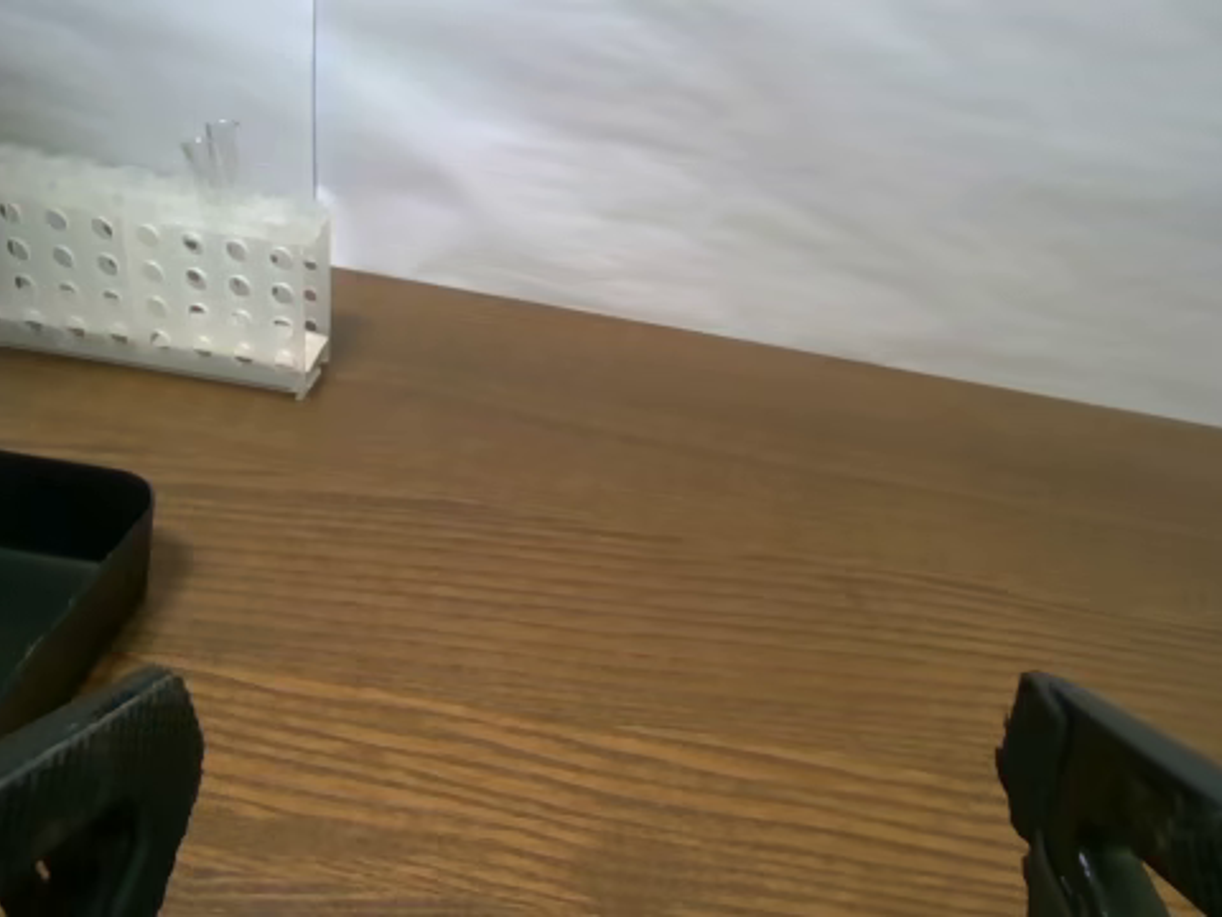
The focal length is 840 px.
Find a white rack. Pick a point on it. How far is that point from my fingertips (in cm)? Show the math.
Where the fingertips would meet: at (599, 723), depth ≈ 9.9 cm
White rack: at (138, 268), depth ≈ 42.9 cm
Forward = object depth − fingertip depth = 42.9 − 9.9 = 33.0 cm
Right of the fingertips ≈ -23.7 cm
Down from the fingertips ≈ -13.3 cm
Straight-line distance = √(forward² + right² + down²) = √(33.0² + (-23.7)² + (-13.3)²) = 42.8 cm
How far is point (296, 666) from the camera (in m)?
0.31
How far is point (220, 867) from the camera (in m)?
0.24
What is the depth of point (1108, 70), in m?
0.52
